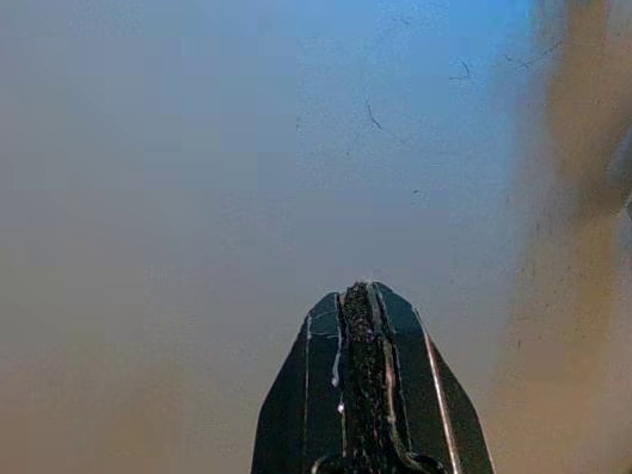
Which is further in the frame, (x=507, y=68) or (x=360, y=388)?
(x=507, y=68)

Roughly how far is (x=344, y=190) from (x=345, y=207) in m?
0.010

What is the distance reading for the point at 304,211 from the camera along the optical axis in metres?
0.274

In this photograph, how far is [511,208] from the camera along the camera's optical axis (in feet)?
1.052

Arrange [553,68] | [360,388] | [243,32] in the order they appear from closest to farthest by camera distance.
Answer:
[360,388], [243,32], [553,68]

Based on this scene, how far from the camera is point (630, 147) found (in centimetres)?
33.1

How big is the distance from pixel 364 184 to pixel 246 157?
7.1cm

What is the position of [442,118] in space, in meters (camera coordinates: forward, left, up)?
(0.276, -0.071, 0.067)

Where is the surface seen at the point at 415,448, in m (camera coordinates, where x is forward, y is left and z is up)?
(0.067, -0.014, -0.029)

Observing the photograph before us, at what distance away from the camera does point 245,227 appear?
26.7cm

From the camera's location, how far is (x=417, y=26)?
0.250 m

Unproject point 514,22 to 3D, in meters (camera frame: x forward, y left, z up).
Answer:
(0.265, -0.107, 0.116)

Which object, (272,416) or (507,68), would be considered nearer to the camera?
(272,416)

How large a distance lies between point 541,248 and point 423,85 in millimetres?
159

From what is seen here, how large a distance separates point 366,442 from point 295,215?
20.9 cm

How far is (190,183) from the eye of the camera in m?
0.247

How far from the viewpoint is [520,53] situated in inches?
10.79

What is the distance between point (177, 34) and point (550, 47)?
20.5cm

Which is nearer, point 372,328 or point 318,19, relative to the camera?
point 372,328

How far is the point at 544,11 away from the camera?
0.268m

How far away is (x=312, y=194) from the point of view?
271mm

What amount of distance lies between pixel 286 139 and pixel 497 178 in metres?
0.140

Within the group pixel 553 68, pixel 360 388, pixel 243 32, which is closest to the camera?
pixel 360 388
